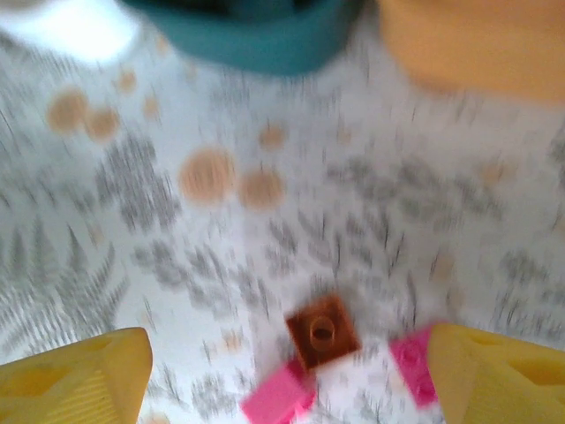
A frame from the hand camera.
**To help a person at the camera spot the pink brick at <409, 351>, should I tell them it's left or right of the brown-orange lego at <322, 331>?**
right

**Would the pink brick at <409, 351> have to shift left in the image to move horizontally toward the brown-orange lego at <322, 331>?**
yes

